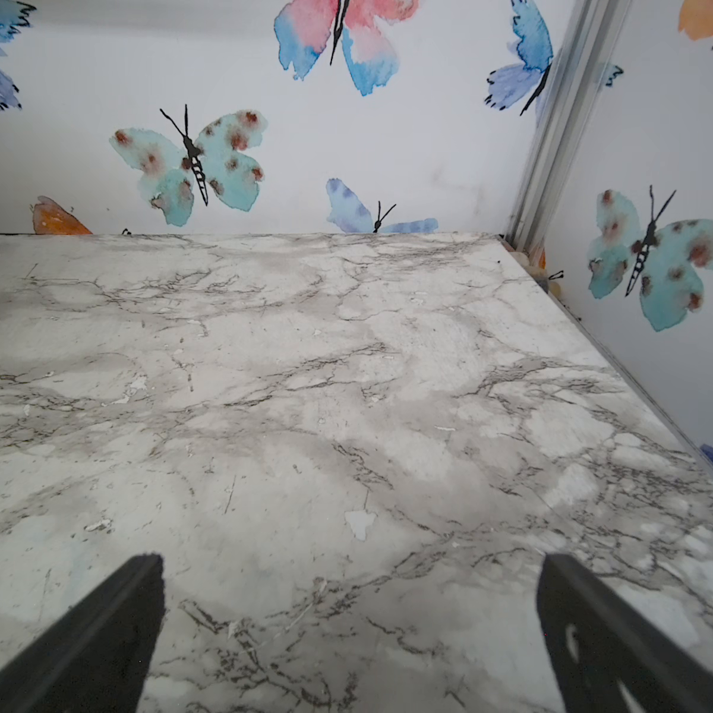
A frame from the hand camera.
Q1. Is the marble @ 334,417 less than 10 centimeters away from the gripper tips or not? Reply YES or NO.
A1. NO

